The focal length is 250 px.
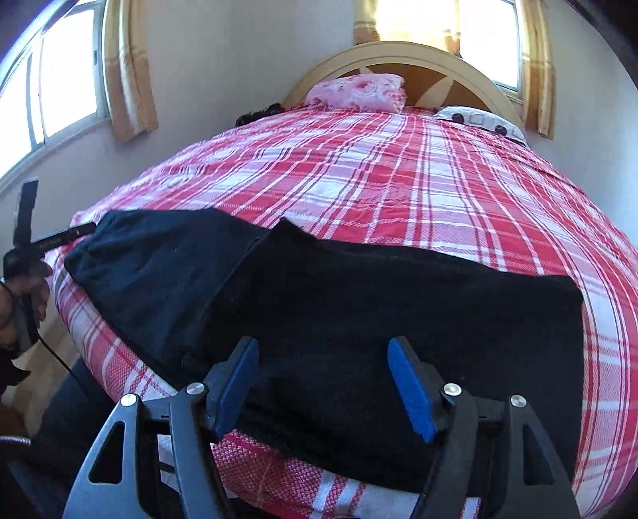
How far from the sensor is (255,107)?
169.5 centimetres

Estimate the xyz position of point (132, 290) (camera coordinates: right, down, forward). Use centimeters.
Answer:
(-17.3, 1.5, 17.6)

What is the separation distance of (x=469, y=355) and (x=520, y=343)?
0.038 metres

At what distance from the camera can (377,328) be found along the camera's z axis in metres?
0.129

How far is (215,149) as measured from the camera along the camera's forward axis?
55.5 cm

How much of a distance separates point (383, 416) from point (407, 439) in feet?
0.055

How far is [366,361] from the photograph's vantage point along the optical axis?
0.384 feet

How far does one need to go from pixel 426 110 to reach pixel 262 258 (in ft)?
5.366

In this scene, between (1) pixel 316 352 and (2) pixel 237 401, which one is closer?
(2) pixel 237 401

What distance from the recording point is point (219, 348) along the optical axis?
130 millimetres

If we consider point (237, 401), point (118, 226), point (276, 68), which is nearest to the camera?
point (237, 401)

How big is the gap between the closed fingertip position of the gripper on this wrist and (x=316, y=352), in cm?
0.8

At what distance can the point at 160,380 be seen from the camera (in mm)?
130

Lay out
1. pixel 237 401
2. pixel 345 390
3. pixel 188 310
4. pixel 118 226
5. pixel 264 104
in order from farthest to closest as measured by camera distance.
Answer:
1. pixel 264 104
2. pixel 118 226
3. pixel 188 310
4. pixel 345 390
5. pixel 237 401

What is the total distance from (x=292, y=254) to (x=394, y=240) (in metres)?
0.098

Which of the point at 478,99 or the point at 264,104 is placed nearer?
the point at 478,99

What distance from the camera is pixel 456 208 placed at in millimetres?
245

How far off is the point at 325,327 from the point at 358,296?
0.028 meters

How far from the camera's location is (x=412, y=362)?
8.6 centimetres

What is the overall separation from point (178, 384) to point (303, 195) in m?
0.258

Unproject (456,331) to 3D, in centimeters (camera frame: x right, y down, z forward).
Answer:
(7.4, 3.2, 11.7)

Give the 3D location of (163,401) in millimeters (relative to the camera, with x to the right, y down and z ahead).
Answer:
(-55, 44, 63)

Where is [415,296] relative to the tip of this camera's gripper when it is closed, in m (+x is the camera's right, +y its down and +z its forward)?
(0.054, -0.023, 0.009)

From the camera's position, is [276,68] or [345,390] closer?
[345,390]

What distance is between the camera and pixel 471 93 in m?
1.073

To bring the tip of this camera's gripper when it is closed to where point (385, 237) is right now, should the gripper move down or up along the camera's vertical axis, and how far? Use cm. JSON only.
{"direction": "up", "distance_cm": 6.9}

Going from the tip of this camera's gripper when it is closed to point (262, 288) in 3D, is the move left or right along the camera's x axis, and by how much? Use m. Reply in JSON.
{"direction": "left", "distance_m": 0.037}
